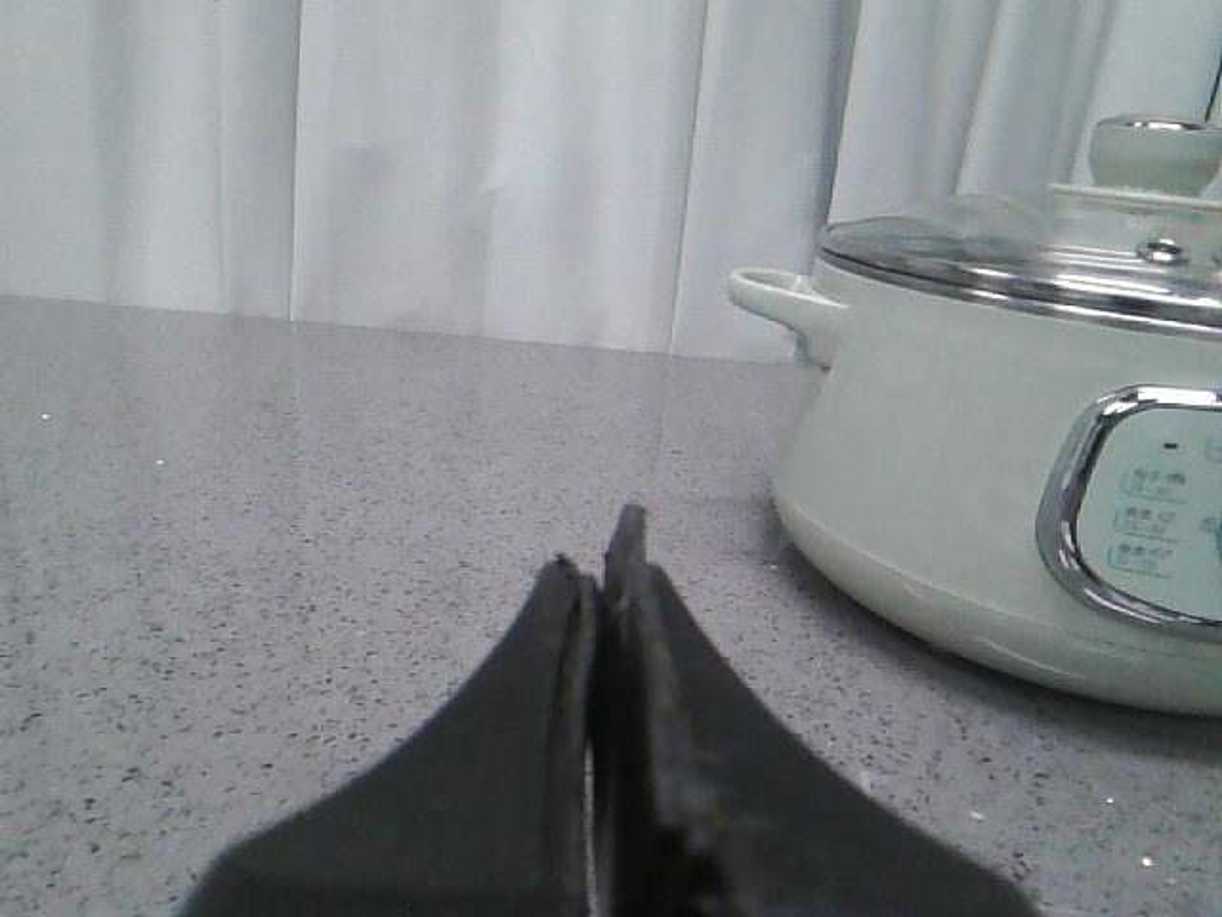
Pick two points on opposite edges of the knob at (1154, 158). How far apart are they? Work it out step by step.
Real size ~ 2.7 cm
Opposite edges: (1153, 192), (1156, 118)
Apparent size = sqrt((1156 - 1153)**2 + (192 - 118)**2) = 74 px
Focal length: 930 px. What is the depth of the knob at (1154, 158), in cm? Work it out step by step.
Depth = focal length * real size / apparent size = 930 * 2.7 / 74 = 33.9 cm
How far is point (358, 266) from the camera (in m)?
0.760
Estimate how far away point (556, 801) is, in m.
0.069
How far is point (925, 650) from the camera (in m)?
0.344
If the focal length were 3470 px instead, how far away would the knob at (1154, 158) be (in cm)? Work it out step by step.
Depth = focal length * real size / apparent size = 3470 * 2.7 / 74 = 126.6 cm
